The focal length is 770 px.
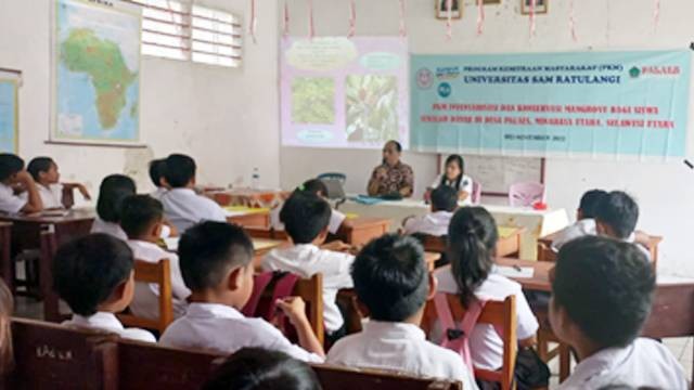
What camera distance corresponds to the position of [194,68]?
273 inches

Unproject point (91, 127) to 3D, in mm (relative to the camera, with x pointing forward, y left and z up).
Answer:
(5961, 1989, 528)

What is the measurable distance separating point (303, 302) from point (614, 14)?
5174mm

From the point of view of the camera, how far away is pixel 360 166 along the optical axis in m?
7.57

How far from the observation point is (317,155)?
779 centimetres

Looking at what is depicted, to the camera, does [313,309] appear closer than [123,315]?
Yes

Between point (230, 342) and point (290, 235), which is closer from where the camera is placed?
point (230, 342)

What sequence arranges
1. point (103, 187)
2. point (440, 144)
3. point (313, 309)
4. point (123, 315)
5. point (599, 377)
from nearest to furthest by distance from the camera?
point (599, 377) < point (313, 309) < point (123, 315) < point (103, 187) < point (440, 144)

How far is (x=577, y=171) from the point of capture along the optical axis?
6.65 meters

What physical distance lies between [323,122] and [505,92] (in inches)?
73.5

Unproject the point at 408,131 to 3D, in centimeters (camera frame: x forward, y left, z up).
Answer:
(725, -58, 60)

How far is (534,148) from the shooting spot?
6754mm

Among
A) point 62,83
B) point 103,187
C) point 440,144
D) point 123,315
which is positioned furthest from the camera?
point 440,144

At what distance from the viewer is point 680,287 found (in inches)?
93.2

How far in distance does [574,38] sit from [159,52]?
3546 mm

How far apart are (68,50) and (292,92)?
8.58ft

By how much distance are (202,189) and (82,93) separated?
4.20ft

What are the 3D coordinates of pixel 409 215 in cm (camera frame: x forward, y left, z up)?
(568, -46, -15)

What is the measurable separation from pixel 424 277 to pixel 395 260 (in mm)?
85

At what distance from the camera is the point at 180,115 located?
681 cm

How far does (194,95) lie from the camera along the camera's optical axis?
6.96m

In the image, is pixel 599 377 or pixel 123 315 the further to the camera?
pixel 123 315

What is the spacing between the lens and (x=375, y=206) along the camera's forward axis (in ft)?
19.5
